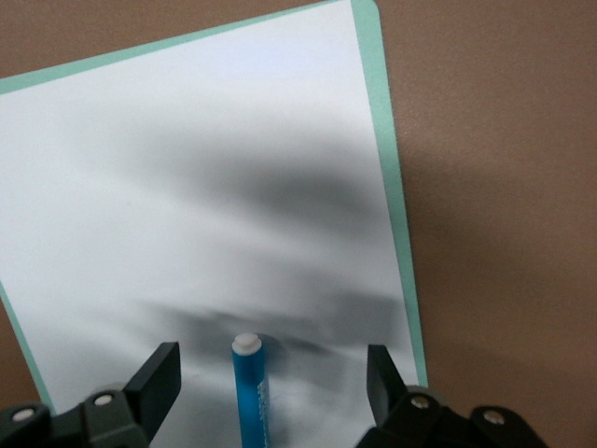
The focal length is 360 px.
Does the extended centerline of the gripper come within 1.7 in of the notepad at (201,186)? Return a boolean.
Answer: false
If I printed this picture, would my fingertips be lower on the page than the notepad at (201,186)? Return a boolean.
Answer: True.
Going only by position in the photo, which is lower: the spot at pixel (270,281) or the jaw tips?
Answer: The jaw tips are lower in the photo.
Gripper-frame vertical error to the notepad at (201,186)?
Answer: It's 8 cm up.
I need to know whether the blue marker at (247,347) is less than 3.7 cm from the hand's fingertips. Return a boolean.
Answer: true
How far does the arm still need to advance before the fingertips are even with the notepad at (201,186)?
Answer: 2 cm in the pointing direction.
